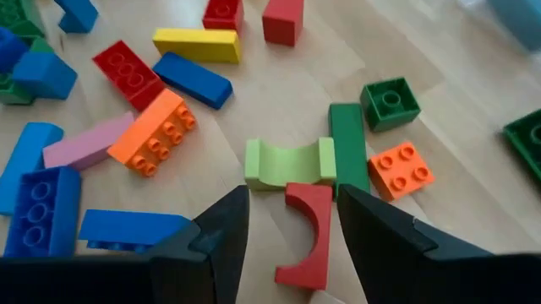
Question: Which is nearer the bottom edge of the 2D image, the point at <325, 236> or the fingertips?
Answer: the point at <325, 236>

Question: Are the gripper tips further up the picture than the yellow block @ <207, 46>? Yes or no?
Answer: no

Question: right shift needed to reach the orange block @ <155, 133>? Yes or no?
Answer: no

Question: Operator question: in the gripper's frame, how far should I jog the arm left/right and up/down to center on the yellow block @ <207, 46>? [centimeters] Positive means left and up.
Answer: 6.7, 5.9

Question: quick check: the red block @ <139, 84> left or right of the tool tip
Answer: left

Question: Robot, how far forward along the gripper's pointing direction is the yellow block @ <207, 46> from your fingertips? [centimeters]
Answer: 16.2

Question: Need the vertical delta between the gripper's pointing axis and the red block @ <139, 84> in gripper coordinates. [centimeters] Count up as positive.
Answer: 2.9

